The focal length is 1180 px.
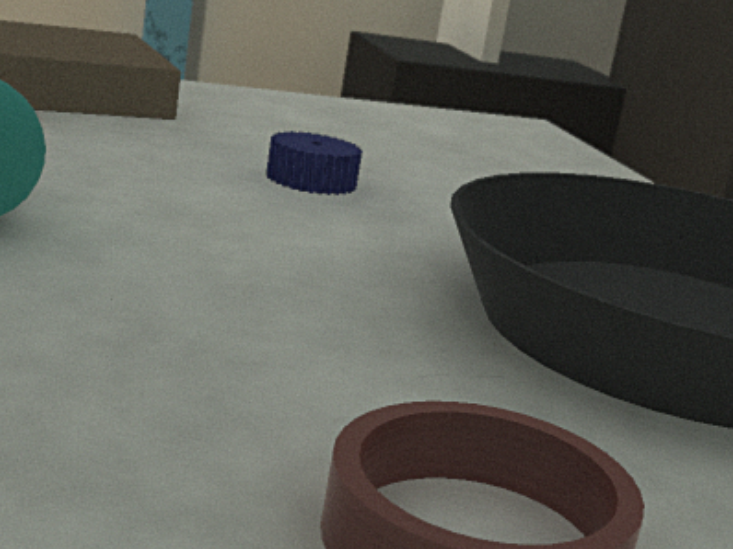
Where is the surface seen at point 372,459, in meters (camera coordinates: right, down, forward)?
(0.002, 0.057, 0.362)

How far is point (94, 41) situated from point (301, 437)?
1.677 ft

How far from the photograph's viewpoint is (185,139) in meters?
0.75

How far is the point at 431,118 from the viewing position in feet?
3.11

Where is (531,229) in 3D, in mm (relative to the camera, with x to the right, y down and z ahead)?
(86, -23, 609)

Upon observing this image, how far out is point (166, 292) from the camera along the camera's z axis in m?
0.50

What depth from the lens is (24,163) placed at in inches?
20.48

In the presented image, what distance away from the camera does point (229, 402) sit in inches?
16.21

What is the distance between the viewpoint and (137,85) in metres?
0.78

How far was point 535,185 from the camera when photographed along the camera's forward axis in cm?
61.7

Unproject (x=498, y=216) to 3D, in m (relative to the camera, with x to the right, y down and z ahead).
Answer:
(0.066, -0.029, 0.590)

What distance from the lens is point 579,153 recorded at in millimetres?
914

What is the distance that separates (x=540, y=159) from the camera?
87.1 cm
